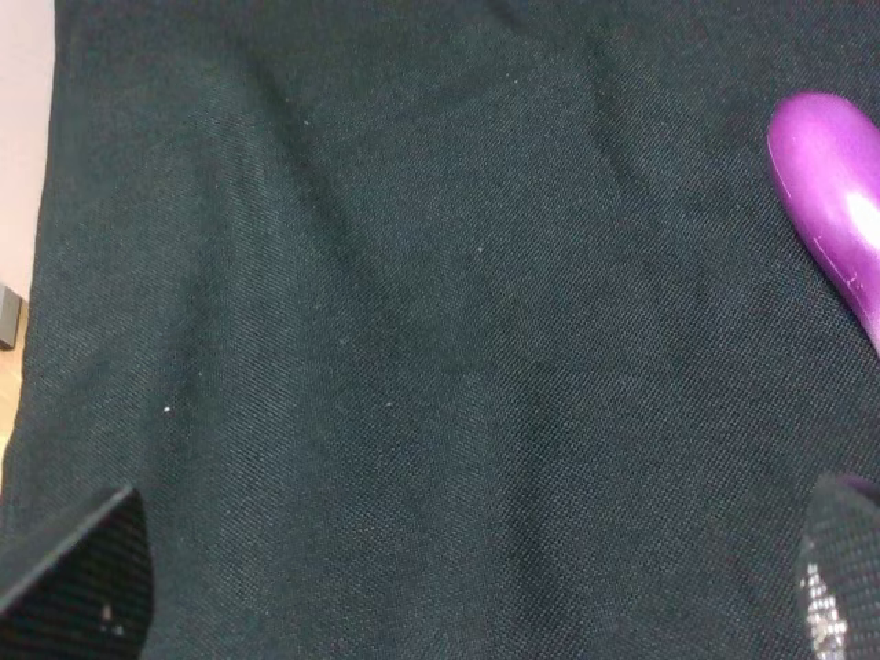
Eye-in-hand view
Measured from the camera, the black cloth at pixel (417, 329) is 15.5 inches away.
